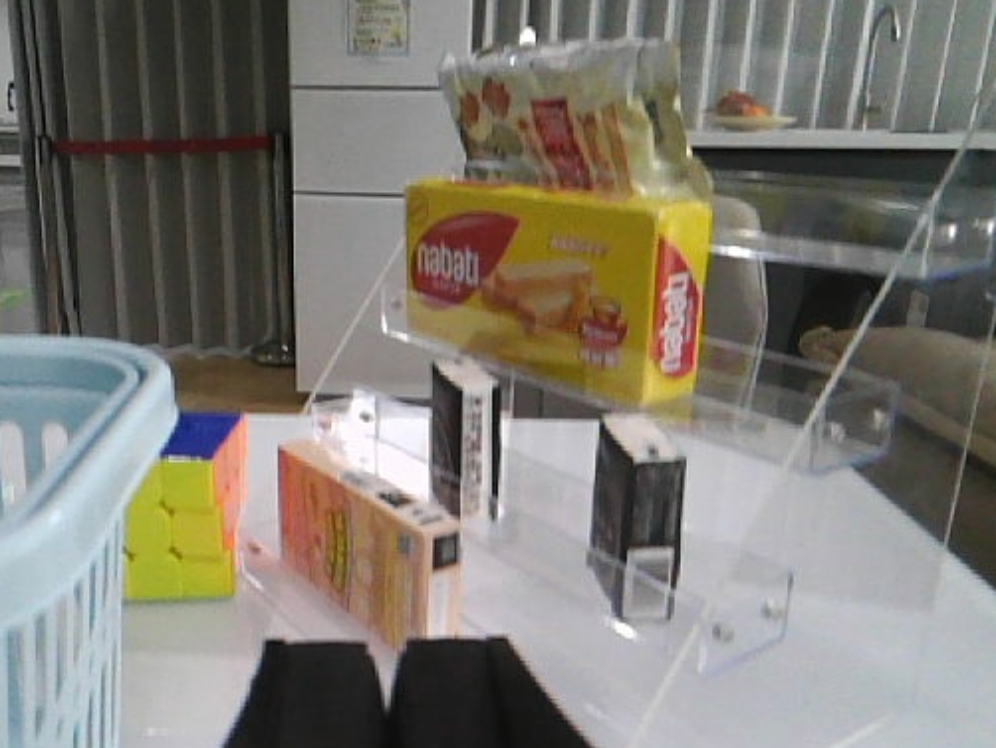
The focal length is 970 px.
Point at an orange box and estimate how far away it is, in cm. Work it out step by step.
Position in the image: (566, 286)
Edge pixels: (544, 377), (560, 191)
Span in the image = √((560 − 544)² + (377 − 191)²) = 187 px
Actual span ≈ 9.5 cm
Distance = focal length × actual span / span in the image = 970 × 9.5 / 187 = 49.3 cm
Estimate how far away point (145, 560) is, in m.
0.575
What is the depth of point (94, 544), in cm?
26.4
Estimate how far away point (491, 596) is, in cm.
59.9
